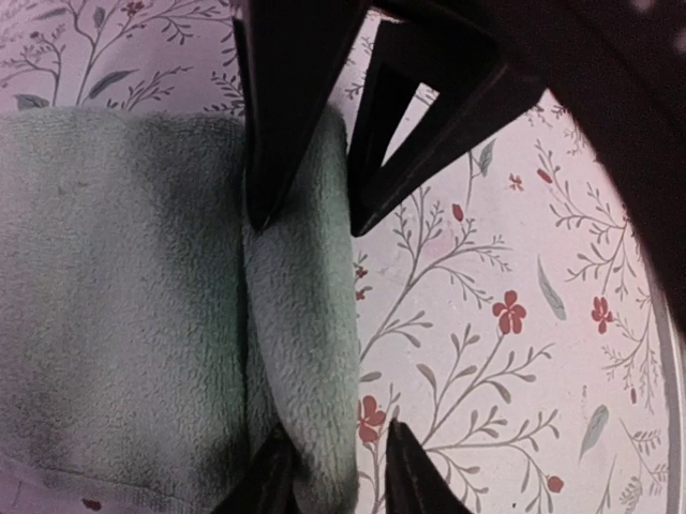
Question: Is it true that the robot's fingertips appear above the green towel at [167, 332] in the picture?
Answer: no

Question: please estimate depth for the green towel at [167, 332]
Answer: roughly 9.0cm

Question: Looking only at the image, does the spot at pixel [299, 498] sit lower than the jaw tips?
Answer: yes

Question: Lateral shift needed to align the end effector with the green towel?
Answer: 4.7cm left

